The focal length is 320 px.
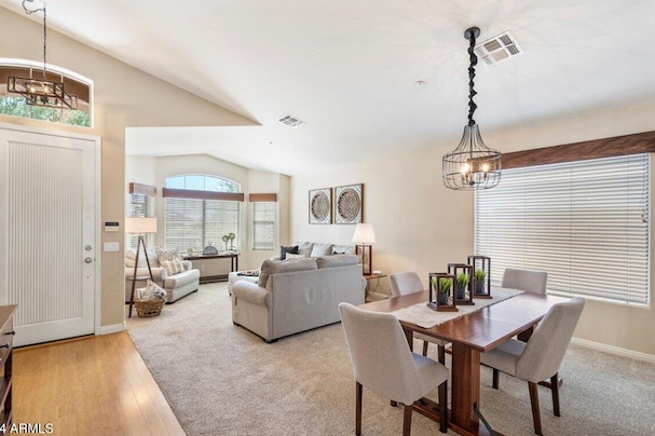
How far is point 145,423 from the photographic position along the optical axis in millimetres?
2187

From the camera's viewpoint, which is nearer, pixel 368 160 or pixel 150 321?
pixel 150 321

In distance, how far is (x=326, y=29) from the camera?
2842 mm

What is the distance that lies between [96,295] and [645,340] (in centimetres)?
606

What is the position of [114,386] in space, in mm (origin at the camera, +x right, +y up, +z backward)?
(-1818, -1442, -2665)

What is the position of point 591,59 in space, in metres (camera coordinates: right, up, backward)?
(2.27, 1.36, -2.78)

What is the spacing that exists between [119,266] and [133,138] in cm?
211

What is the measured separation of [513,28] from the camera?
8.28 feet

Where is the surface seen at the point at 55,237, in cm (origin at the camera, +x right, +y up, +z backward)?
(-309, -23, -353)

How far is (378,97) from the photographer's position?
3.87 metres

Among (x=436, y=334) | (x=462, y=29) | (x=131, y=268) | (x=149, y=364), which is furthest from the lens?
(x=131, y=268)

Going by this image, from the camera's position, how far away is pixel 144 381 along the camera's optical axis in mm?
2759

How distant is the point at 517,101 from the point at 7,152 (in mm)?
5520

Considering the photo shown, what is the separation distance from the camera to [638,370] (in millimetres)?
3087

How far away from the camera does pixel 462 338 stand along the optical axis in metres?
1.89

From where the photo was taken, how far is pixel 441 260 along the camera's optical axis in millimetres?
4950

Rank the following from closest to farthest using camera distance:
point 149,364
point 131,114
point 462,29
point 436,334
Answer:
point 436,334
point 462,29
point 149,364
point 131,114

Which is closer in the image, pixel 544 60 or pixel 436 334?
pixel 436 334

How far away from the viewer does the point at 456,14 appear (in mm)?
2435

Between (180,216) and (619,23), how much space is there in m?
7.68

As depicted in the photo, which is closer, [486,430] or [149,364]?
[486,430]

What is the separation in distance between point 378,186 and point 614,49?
3.68 metres

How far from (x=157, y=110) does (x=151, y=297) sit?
2.71 meters
